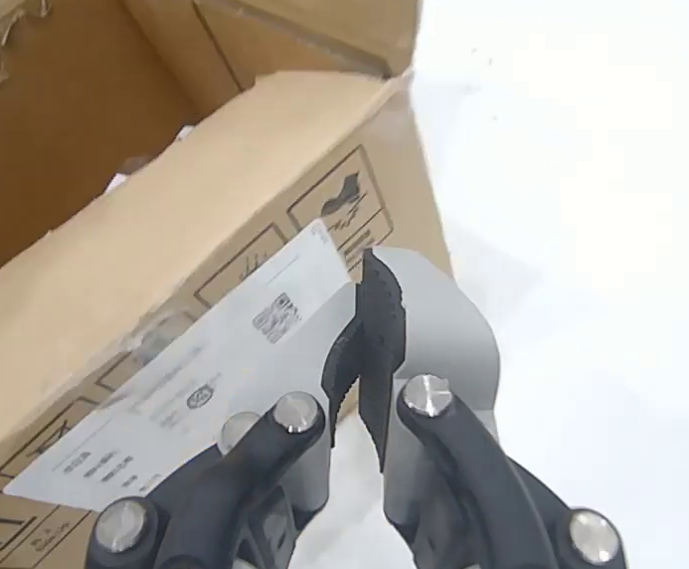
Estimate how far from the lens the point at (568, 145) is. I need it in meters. approx. 0.317 m
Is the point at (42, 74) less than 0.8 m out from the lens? yes
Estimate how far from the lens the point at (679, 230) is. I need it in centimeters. approx. 26.5 cm
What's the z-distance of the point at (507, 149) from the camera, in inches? approx. 13.0 in
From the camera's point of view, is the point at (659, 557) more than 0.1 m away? yes
